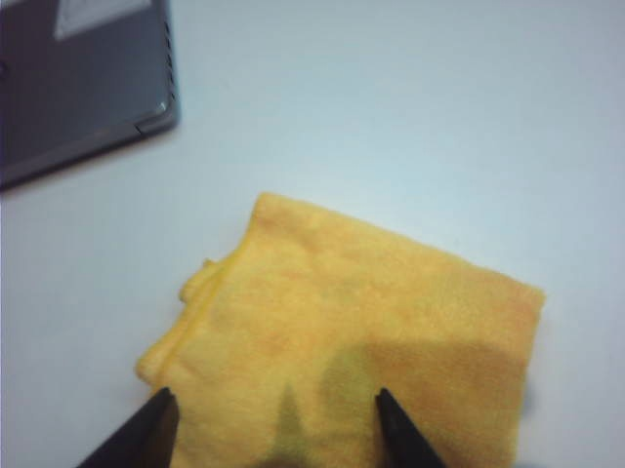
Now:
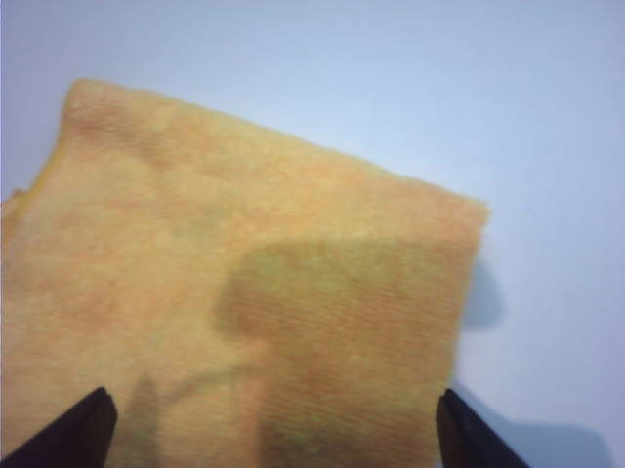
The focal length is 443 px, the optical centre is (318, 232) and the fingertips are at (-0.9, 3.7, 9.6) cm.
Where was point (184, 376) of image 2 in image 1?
[336, 390]
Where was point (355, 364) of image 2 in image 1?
[452, 393]
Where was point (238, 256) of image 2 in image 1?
[369, 313]
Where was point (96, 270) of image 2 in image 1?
[274, 316]
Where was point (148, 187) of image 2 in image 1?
[306, 264]
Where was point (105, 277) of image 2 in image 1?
[281, 321]
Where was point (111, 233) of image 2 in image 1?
[283, 293]
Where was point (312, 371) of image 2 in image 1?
[424, 394]
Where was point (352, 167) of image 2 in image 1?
[445, 259]
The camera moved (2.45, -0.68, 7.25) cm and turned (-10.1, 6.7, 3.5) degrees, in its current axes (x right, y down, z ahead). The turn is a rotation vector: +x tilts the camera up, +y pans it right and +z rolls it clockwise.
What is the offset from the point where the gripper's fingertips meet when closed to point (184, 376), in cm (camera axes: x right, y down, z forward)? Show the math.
Match in image 1: (336, 390)
Lens distortion: small
With the camera's turn undone = (336, 390) rotated by (10.1, -6.7, -3.5) degrees = (291, 307)
Shift in x = 291 − 184 = 107 px
Pixels from centre = 291 − 318 = -27 px
Depth = (focal length × move right − pixels from centre × move ahead) / shift = (443 × 2.45 − (-27) × 7.25) / 107 = (1085.35 − (-195.75)) / 107 = 1281.1 / 107 = 12.0 cm
Right of the camera = (x − centre x) × depth / focal length = (184 − 318) × 12.0 / 443 = -3.6 cm
Down from the camera = (y − centre y) × depth / focal length = (376 − 232) × 12.0 / 443 = 3.9 cm
Offset = (right, down, depth) − fingertips = (-3.6, 3.9, 12.0) − (-0.9, 3.7, 9.6) = (-2.7, 0.2, 2.4) cm
If I closed now, would that point be between the fingertips? no
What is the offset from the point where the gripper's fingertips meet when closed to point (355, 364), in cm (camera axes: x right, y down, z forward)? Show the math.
Match in image 1: (452, 393)
Lens distortion: small
With the camera's turn undone = (452, 393) rotated by (10.1, -6.7, -3.5) degrees = (399, 300)
Shift in y = 300 − 364 = -64 px
Pixels from centre = 300 − 232 = 68 px
Depth = (focal length × move down − pixels from centre × move ahead) / shift = (443 × (-0.68) − 68 × 7.25) / (-64) = (-301.24 − 493) / (-64) = -794.24 / (-64) = 12.4 cm
Right of the camera = (x − centre x) × depth / focal length = (355 − 318) × 12.4 / 443 = 1.0 cm
Down from the camera = (y − centre y) × depth / focal length = (364 − 232) × 12.4 / 443 = 3.7 cm
Offset = (right, down, depth) − fingertips = (1.0, 3.7, 12.4) − (-0.9, 3.7, 9.6) = (1.9, 0.0, 2.8) cm
If I closed now, would that point be between the fingertips? no
